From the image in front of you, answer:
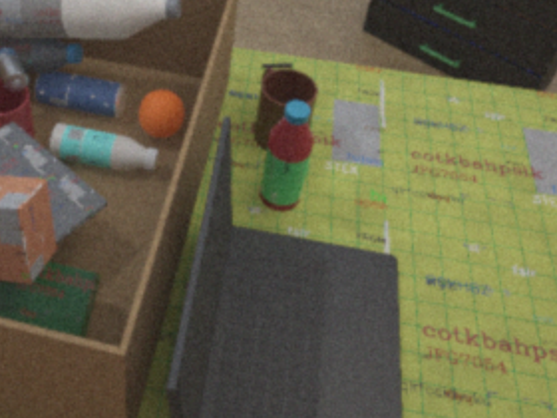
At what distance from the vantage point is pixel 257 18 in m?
2.676

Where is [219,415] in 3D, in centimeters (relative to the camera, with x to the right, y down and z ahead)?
(-6.6, 21.8, 81.2)

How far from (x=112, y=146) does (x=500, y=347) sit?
1.777ft

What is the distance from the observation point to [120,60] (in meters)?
1.142

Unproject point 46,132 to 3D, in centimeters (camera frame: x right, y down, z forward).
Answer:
(-34.3, -11.1, 103.2)

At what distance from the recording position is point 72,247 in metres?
0.919

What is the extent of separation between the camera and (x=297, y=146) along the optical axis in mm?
914

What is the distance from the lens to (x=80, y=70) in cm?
112.3

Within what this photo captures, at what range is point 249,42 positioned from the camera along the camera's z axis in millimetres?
2582

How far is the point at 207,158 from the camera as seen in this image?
1.048m

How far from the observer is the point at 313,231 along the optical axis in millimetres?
998

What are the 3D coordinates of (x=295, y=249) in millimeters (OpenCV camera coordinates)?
(19, 51, 960)

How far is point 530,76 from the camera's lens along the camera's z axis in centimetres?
241.0
